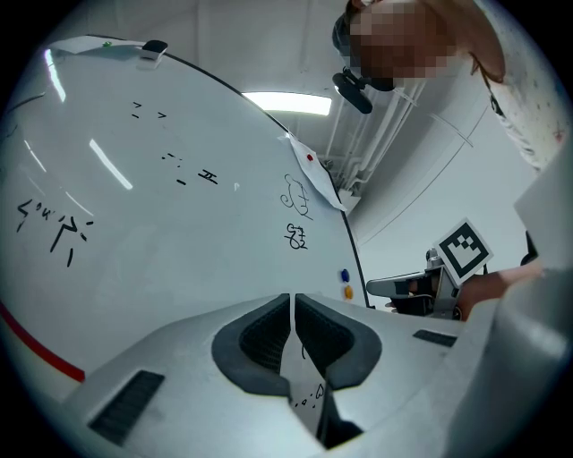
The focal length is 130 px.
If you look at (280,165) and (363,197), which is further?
(363,197)

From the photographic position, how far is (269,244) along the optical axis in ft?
0.540

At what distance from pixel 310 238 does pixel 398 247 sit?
2.325m

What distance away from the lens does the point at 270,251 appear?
162mm

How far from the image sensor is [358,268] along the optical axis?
1.204 feet

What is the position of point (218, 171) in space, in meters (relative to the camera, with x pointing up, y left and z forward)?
(0.072, 0.087, 0.150)

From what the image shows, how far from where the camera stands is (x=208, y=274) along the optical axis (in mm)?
101

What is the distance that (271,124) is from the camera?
13.80 inches

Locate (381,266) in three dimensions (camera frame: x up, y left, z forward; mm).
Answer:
(-678, -1686, 2112)

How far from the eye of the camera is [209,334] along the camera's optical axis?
52 millimetres

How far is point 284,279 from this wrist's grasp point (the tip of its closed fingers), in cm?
5.1

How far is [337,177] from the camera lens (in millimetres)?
2447

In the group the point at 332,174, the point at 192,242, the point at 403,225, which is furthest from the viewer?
the point at 332,174

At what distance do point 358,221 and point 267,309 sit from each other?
3.207 m

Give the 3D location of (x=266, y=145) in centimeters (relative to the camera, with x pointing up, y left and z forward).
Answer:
(18.3, 4.8, 26.7)

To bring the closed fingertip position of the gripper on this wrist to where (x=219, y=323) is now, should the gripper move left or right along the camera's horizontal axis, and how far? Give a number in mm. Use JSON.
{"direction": "left", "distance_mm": 46}

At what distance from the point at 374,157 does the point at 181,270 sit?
2.272 meters

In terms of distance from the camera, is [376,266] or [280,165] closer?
[280,165]

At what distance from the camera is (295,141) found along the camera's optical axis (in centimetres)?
41.4

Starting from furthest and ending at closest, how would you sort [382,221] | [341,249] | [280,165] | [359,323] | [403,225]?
[382,221]
[403,225]
[341,249]
[280,165]
[359,323]

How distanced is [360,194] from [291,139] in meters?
2.568

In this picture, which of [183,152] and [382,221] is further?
[382,221]

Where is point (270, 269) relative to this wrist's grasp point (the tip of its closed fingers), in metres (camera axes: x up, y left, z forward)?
(0.006, 0.028, 0.041)

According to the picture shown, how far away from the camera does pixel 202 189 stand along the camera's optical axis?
4.98 inches

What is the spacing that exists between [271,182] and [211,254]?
0.159 m

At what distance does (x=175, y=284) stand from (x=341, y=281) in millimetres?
276

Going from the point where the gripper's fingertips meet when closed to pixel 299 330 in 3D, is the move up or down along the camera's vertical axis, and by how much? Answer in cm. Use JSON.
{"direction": "down", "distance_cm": 3.1}
